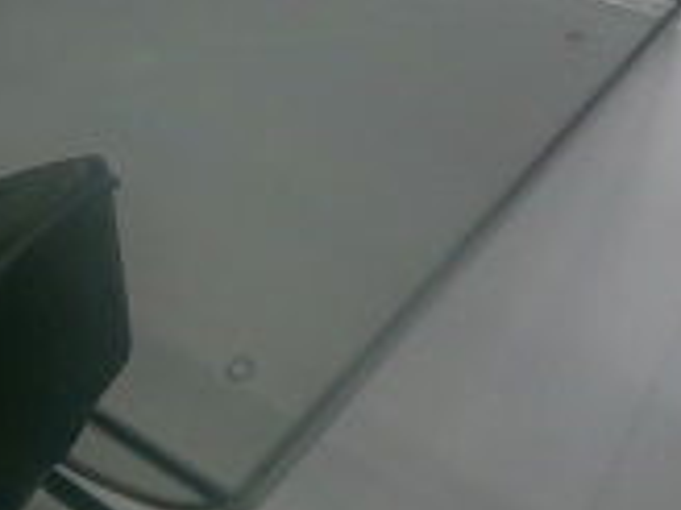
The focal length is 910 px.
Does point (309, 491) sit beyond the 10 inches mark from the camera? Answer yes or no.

No

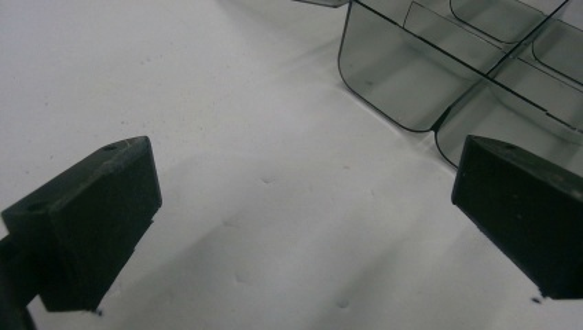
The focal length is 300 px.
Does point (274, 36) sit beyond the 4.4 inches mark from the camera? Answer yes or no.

Yes

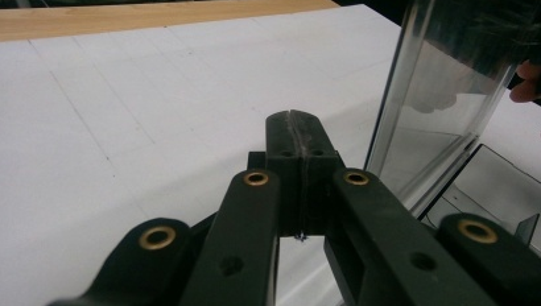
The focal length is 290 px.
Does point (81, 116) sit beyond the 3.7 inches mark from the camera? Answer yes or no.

Yes

